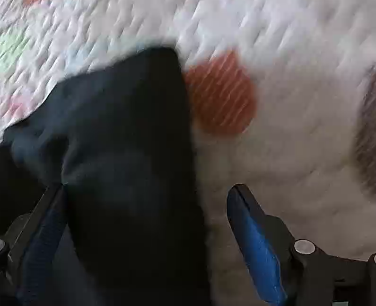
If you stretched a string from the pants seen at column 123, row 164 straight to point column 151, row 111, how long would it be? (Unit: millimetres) approximately 29 millimetres
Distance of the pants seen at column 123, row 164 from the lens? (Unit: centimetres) approximately 13.0 centimetres
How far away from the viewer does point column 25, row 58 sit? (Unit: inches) approximately 10.1 inches
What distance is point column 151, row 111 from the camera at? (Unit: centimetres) approximately 13.9 centimetres
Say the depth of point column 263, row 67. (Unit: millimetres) approximately 165 millimetres
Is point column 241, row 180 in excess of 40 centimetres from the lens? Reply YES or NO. NO
